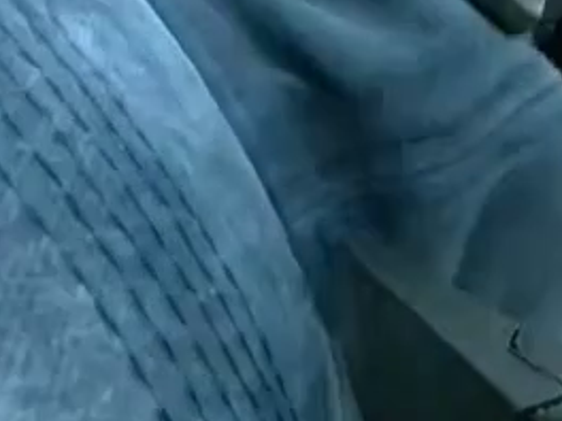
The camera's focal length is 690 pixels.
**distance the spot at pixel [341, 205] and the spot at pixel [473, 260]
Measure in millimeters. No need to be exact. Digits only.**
25

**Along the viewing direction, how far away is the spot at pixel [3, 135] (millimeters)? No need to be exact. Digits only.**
69

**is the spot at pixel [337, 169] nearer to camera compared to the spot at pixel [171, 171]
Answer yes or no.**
no

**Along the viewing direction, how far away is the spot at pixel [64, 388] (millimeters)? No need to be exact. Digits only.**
63

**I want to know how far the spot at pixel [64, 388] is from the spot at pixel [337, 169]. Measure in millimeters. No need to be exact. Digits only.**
58

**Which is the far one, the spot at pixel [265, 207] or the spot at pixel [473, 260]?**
spot at pixel [473, 260]

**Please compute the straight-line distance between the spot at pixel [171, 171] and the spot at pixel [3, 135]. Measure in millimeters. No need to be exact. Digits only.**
22

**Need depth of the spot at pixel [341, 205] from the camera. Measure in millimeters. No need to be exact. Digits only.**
108

